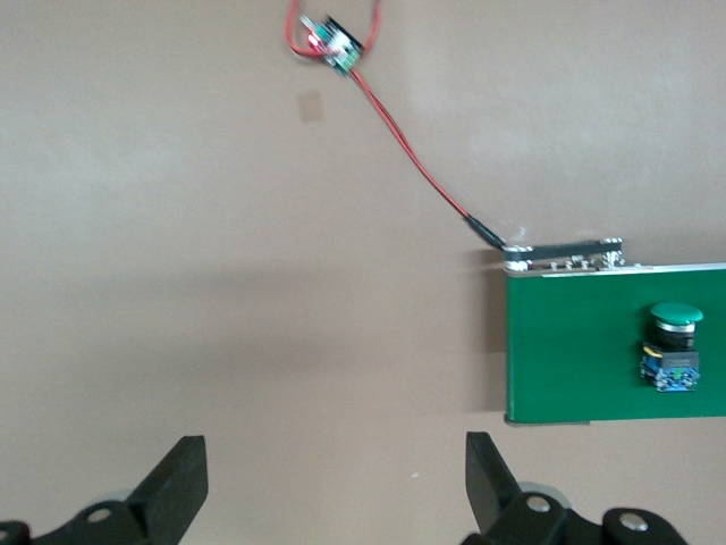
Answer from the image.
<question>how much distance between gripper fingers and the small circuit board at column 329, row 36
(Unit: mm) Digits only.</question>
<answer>408</answer>
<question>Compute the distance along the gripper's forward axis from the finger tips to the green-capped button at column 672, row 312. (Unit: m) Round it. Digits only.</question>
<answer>0.24</answer>
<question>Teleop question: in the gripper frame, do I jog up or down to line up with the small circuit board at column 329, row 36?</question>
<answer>up</answer>
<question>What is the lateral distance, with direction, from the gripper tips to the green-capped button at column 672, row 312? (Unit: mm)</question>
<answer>right 291</answer>
